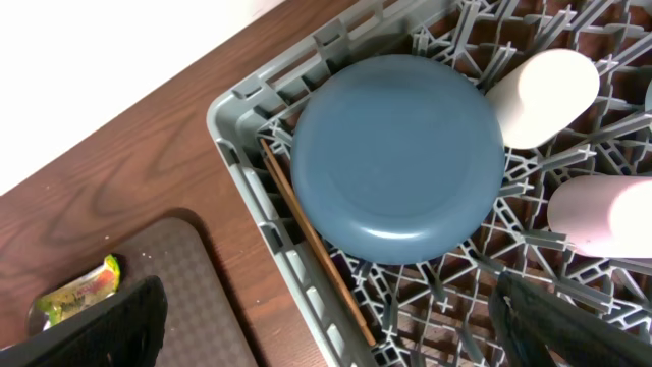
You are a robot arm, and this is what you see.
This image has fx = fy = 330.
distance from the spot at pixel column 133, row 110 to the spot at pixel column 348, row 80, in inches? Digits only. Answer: 13.6
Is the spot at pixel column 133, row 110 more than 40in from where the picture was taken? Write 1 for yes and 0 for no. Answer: 0
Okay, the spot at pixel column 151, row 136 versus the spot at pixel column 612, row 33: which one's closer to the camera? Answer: spot at pixel column 612, row 33
